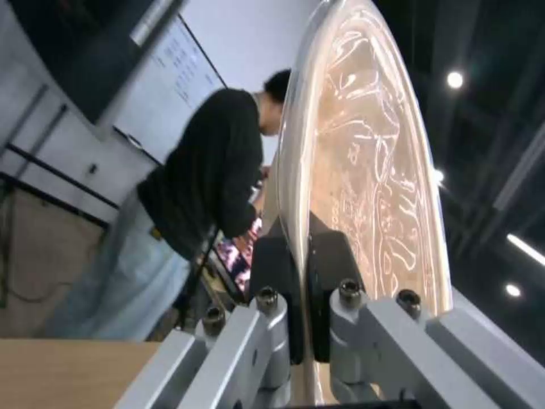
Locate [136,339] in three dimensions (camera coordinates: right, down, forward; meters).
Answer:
(-0.565, 0.416, 1.140)

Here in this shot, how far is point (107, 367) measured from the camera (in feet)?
2.328

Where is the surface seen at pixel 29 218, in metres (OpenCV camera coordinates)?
(-1.772, 0.070, 1.987)

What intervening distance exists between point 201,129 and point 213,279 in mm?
873

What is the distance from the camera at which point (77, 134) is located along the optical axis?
2273 millimetres

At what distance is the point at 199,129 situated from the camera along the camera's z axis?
1120 millimetres

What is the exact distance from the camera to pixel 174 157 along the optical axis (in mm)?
1153

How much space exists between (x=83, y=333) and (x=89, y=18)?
3.402ft

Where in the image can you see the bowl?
(369,170)

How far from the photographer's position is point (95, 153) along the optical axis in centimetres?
243.9

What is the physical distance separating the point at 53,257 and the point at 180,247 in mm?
1436

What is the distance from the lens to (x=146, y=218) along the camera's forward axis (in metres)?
1.103

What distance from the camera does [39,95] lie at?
192.1 cm

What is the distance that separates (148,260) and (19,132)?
1.722m

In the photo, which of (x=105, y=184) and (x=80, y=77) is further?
(x=105, y=184)

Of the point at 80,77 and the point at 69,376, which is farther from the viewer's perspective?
the point at 69,376

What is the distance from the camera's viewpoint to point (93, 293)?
1.175 m

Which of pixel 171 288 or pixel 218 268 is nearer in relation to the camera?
pixel 171 288
